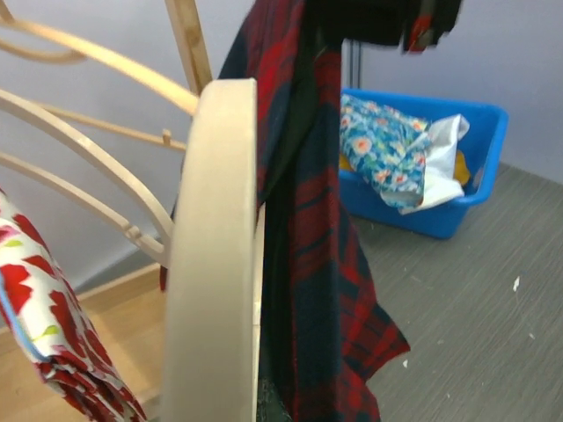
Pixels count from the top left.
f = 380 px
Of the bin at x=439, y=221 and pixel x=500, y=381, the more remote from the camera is the bin at x=439, y=221.
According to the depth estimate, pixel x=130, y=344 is 0.538 m from the camera.
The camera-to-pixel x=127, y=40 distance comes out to 0.622 m.
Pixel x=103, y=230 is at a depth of 0.685 m.
